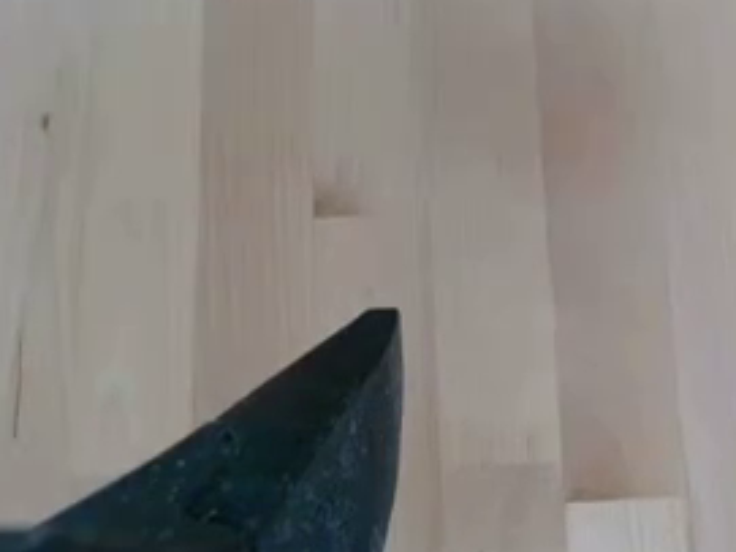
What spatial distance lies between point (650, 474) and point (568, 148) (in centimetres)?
13.4

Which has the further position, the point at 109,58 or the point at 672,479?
the point at 109,58

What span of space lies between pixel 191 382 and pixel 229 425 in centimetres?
29.0

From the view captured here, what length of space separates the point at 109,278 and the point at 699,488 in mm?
246

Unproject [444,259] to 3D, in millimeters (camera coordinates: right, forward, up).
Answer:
(32, 358, 7)

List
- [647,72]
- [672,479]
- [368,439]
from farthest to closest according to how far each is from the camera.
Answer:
1. [647,72]
2. [672,479]
3. [368,439]

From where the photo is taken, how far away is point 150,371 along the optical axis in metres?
0.363

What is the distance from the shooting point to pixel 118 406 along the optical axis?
36.2 cm

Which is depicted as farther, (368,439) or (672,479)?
(672,479)

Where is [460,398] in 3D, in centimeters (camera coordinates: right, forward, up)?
(3.7, 34.8, -4.7)

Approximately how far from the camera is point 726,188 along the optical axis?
1.148ft

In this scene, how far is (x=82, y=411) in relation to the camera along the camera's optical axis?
0.363 metres

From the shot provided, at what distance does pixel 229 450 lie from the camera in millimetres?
73

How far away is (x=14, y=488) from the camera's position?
36.1 centimetres

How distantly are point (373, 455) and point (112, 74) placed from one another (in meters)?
0.331

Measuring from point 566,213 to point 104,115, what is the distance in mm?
197

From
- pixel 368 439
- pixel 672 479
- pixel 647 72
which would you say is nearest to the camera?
pixel 368 439

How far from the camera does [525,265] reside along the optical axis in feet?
1.161

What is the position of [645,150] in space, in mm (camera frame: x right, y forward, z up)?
(116, 356, 52)

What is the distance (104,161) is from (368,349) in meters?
0.311

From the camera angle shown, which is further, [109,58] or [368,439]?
[109,58]

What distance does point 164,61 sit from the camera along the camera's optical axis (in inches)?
15.17

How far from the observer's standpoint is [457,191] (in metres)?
0.362
